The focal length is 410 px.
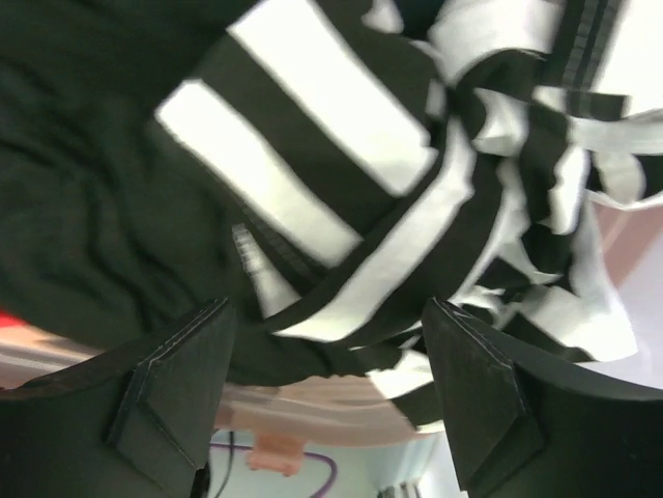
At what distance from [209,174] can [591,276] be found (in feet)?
0.49

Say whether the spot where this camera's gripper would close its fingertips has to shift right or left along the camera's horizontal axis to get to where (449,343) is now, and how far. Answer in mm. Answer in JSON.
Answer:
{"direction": "right", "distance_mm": 38}

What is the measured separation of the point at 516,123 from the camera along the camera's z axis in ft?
0.48

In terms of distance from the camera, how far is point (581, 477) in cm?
6.0

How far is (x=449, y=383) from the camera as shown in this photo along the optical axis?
0.12 m

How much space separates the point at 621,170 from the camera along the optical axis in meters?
0.18

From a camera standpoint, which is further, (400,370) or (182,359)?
(400,370)

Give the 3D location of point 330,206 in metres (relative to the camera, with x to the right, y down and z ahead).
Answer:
(0.001, -0.013, 0.128)

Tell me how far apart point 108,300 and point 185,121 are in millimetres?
137

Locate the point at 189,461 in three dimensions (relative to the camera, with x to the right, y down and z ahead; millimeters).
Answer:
(-36, 54, 103)

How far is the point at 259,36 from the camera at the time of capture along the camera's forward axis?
10.6 centimetres

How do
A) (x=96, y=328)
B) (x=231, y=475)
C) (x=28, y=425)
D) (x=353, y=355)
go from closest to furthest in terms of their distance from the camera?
(x=28, y=425) → (x=96, y=328) → (x=353, y=355) → (x=231, y=475)

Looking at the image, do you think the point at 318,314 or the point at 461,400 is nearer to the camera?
the point at 461,400

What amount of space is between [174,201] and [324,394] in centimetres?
18.2

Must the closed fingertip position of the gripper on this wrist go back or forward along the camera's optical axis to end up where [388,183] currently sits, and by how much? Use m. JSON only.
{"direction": "back", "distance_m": 0.025}

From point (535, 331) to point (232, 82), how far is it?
0.490 ft

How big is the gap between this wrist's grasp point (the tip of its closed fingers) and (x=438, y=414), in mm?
85

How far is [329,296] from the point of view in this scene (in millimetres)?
137

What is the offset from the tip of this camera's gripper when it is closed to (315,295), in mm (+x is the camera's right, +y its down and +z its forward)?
(-2, -3, -12)

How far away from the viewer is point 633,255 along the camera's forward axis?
0.672 feet

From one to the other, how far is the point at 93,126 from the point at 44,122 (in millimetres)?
21

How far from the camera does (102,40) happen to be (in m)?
0.12

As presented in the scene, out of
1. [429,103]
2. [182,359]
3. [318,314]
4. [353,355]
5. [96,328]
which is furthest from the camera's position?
[353,355]

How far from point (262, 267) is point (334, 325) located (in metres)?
0.03

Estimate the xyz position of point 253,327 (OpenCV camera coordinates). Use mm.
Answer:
(-43, 45, 231)

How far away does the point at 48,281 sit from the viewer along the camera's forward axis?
0.685ft

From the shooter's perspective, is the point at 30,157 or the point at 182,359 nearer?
the point at 182,359
